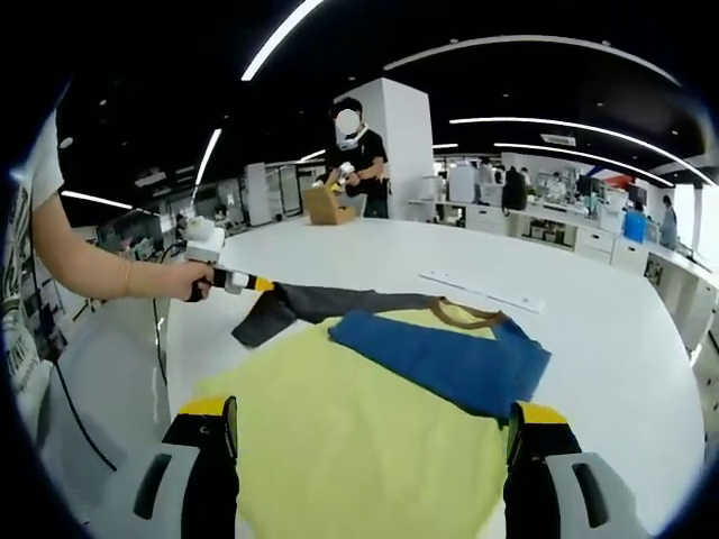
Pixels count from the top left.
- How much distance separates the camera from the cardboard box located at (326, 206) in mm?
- The camera is 1300 millimeters from the cardboard box located at (326, 206).
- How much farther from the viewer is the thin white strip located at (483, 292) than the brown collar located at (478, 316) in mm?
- About 84 millimeters.
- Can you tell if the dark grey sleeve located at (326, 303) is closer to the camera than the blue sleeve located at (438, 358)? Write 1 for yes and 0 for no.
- 0
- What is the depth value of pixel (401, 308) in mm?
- Maybe 424 millimeters.
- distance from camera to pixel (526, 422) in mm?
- About 76 millimeters from the camera.
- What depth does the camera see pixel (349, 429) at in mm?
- Roughly 213 millimeters.
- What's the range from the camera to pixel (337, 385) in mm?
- Approximately 271 millimeters.
